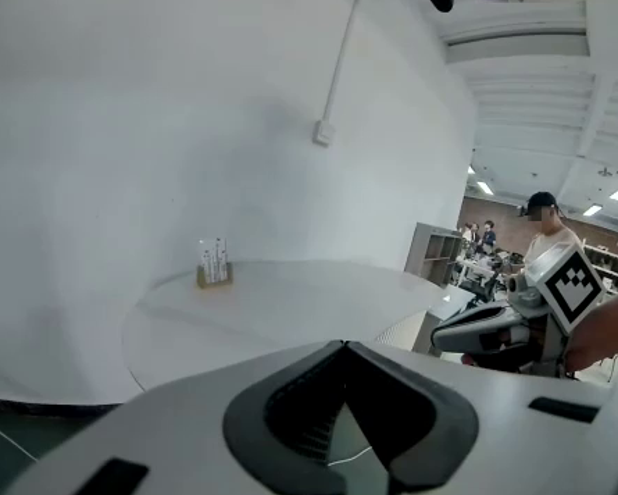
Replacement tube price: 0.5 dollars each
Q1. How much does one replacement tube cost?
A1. One replacement tube costs 0.5 dollars.

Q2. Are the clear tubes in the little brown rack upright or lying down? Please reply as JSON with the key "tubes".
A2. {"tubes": "upright"}

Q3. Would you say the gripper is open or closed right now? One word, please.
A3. Closed

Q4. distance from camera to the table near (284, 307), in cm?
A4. 59.4 centimetres

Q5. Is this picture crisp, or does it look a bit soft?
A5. It looks a bit soft, with little fine detail in the background.

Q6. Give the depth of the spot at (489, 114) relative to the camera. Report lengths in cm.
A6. 165.9 centimetres

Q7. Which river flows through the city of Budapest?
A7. The Danube

